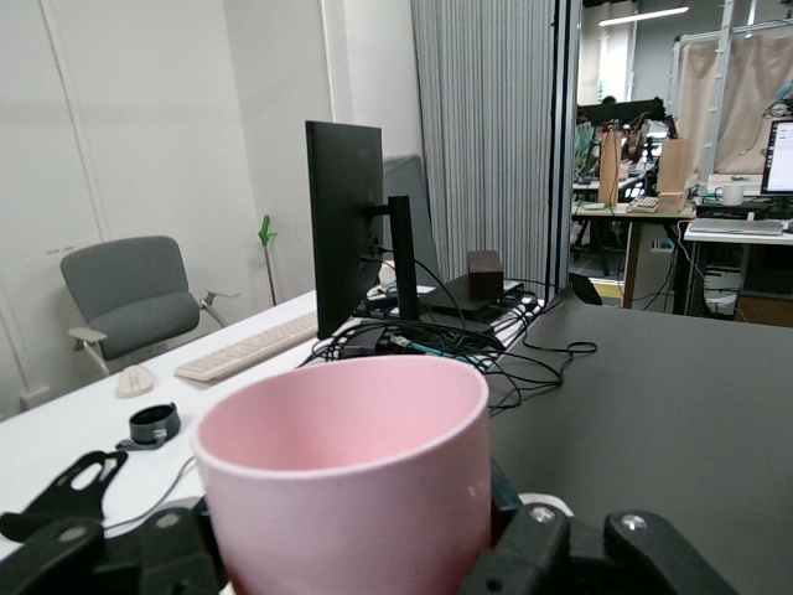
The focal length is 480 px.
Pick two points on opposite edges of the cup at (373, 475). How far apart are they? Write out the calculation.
Physical size ≈ 6.3 cm
Edge pixels: (202, 480), (488, 473)
Size in pixels = √((488 - 202)² + (480 - 473)²) = 286 px
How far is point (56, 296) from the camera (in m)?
1.87
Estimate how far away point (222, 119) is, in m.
2.40
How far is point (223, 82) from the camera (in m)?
2.39
